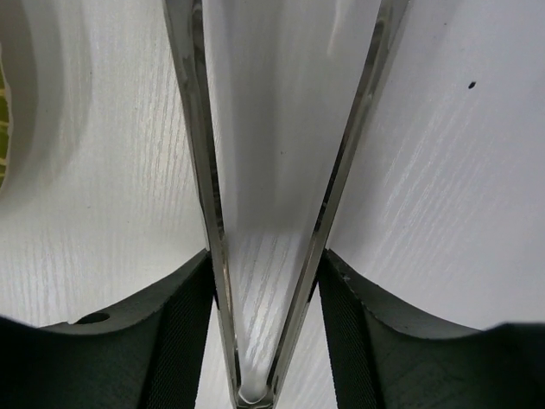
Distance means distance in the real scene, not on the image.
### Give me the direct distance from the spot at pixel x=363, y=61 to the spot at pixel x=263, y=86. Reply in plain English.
The direct distance between the spot at pixel x=363, y=61 and the spot at pixel x=263, y=86 works out to 0.034 meters.

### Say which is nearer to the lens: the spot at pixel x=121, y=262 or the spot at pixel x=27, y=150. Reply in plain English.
Between the spot at pixel x=121, y=262 and the spot at pixel x=27, y=150, the one that comes first in depth is the spot at pixel x=27, y=150.

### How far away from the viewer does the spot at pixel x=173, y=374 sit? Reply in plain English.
From where the picture was taken, the spot at pixel x=173, y=374 is about 0.081 meters away.

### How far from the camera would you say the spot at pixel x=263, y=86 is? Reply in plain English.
The photo places the spot at pixel x=263, y=86 at a depth of 0.117 meters.

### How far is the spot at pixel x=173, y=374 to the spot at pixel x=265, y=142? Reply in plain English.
The Euclidean distance from the spot at pixel x=173, y=374 to the spot at pixel x=265, y=142 measures 0.081 meters.

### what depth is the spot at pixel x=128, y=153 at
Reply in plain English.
The estimated depth of the spot at pixel x=128, y=153 from the camera is 0.130 meters.

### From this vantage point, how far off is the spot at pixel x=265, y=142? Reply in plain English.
From the viewpoint of this photo, the spot at pixel x=265, y=142 is 0.126 meters away.

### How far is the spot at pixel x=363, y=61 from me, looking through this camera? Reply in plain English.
Looking through the camera, the spot at pixel x=363, y=61 is about 0.112 meters away.

